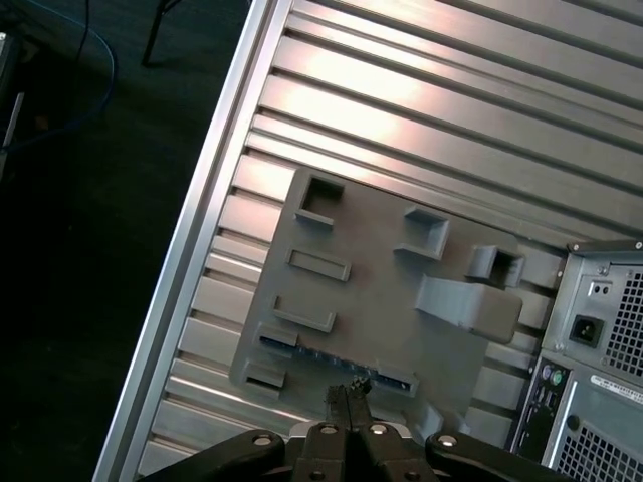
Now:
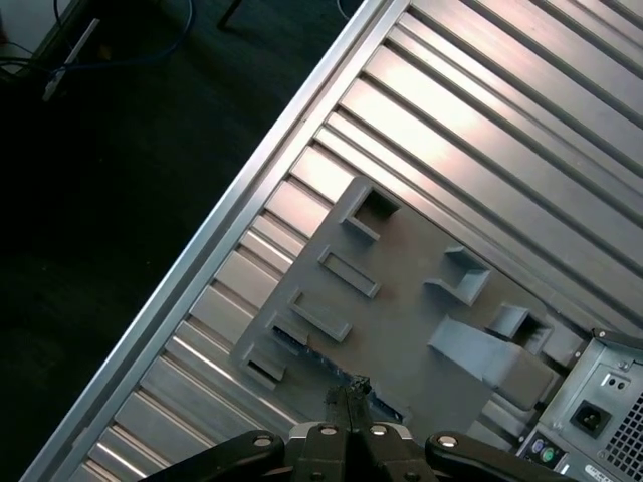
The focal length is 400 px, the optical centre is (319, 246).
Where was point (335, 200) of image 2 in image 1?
[283, 198]
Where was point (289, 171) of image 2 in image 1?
[232, 184]
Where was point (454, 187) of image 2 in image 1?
[394, 150]
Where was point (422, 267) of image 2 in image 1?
[386, 236]
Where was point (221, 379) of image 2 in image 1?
[229, 402]
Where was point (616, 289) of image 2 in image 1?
[578, 200]
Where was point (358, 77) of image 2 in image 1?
[270, 74]
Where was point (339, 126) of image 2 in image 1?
[266, 126]
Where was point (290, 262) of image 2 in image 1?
[259, 270]
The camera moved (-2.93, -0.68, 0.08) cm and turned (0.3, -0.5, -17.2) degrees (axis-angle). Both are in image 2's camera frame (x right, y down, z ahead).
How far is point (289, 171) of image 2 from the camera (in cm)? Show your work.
Same point in image 1: (232, 184)
Lens distortion: small
Corrected for the turn = (232, 184) rotated by (-0.3, 0.5, 17.2) degrees = (258, 164)
Parallax in x = 258 - 289 = -31 px
Pixels from centre = 258 - 319 = -61 px
Depth = (focal length × move right - pixels from centre × move ahead) / parallax = (400 × (-2.93) - (-61) × 0.08) / (-31) = (-1172 - (-4.88)) / (-31) = -1167.12 / (-31) = 37.6 cm
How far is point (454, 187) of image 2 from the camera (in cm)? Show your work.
Same point in image 1: (394, 150)
Lens distortion: small
Corrected for the turn = (394, 150) rotated by (-0.3, 0.5, 17.2) degrees = (422, 179)
Parallax in x = 422 - 454 = -32 px
Pixels from centre = 422 - 319 = 103 px
Depth = (focal length × move right - pixels from centre × move ahead) / parallax = (400 × (-2.93) - 103 × 0.08) / (-32) = (-1172 - 8.24) / (-32) = -1180.24 / (-32) = 36.9 cm
